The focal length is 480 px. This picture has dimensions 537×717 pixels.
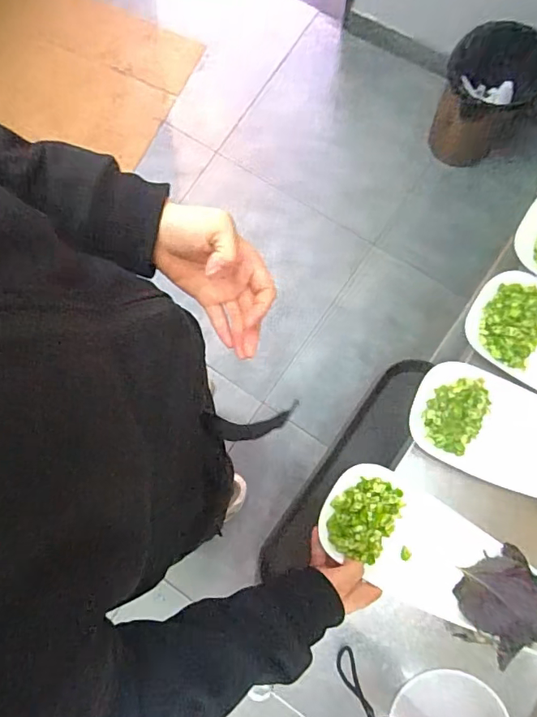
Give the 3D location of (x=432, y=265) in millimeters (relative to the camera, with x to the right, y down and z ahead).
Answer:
(479, -250, 1564)

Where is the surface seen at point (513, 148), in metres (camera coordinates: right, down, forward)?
(0.689, -0.577, 1.573)

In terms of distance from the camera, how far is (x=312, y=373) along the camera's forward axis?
1.461 m

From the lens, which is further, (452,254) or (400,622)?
(452,254)

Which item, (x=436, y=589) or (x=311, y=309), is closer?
(x=436, y=589)

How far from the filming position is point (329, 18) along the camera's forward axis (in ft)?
5.899

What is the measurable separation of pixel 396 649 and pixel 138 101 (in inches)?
70.71

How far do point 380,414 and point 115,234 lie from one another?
0.599 metres

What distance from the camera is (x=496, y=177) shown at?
1586 millimetres

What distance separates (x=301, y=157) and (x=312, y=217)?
197 mm

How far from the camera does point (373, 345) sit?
4.836 ft

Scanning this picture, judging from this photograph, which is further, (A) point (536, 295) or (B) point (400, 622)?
(A) point (536, 295)

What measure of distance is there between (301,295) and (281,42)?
2.843 feet

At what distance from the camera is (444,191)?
5.299 feet

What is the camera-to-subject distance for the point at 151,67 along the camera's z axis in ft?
5.670

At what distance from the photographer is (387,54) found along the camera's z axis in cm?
172.0

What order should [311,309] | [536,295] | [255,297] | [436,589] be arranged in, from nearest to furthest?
[255,297], [436,589], [536,295], [311,309]

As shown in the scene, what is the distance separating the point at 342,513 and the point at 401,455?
13.4 centimetres

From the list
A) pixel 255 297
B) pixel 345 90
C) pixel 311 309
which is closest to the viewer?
pixel 255 297

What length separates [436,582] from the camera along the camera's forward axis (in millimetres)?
576

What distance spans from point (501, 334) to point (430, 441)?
0.536 ft

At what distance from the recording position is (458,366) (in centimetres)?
64.2

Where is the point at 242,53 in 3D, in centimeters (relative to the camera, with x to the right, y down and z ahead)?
(-10.9, -98.9, 176.5)
